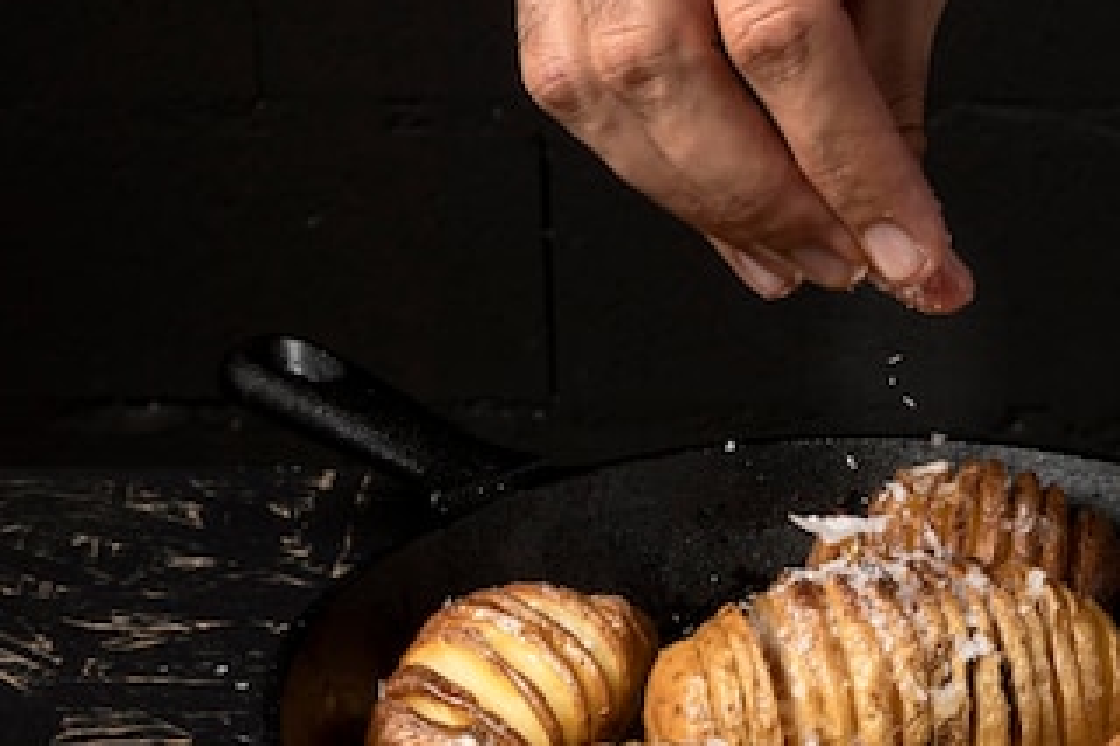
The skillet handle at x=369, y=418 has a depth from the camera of 104.9cm.
